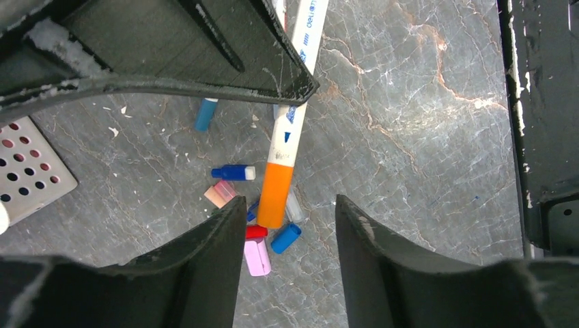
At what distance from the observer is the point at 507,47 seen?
22.8 centimetres

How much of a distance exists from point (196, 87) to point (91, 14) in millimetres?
35

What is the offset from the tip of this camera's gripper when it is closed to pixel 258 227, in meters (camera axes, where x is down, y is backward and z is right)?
(0.044, -0.147, -0.034)

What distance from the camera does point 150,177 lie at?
0.981ft

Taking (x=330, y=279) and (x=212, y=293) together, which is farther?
(x=330, y=279)

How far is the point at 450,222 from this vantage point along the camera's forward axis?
0.28 meters

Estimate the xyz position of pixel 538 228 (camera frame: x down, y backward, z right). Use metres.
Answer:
(0.058, -0.269, 0.225)

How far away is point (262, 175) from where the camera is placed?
0.28 meters

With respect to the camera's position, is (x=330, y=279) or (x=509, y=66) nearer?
(x=509, y=66)

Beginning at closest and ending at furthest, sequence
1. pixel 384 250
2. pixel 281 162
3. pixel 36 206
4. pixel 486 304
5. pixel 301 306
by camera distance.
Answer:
pixel 486 304 → pixel 384 250 → pixel 281 162 → pixel 36 206 → pixel 301 306

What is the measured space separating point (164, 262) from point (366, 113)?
0.22 m

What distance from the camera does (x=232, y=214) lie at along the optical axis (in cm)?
11.4

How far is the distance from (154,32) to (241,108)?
0.17 metres

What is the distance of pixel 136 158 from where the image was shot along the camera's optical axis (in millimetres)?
295

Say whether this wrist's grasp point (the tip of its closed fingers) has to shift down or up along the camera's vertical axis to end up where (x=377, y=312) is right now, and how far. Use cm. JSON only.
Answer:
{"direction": "down", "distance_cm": 1.8}

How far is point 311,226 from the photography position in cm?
29.6

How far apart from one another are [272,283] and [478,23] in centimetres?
30.7

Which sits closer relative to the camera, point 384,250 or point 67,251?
point 384,250

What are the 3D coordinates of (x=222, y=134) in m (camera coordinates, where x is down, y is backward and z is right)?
(-0.028, -0.277, -0.067)

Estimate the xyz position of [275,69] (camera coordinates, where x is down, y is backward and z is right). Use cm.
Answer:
(-3.9, -12.1, -0.8)

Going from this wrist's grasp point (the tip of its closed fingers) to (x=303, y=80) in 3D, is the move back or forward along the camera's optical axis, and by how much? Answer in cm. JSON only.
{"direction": "back", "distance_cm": 1.9}

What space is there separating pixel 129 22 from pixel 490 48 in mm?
253

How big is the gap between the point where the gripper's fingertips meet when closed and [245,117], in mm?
141

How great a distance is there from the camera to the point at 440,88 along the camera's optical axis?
0.24 meters

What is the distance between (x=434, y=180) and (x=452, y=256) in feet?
0.28

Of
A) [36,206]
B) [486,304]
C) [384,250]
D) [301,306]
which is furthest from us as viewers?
[301,306]

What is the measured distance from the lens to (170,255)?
3.07 inches
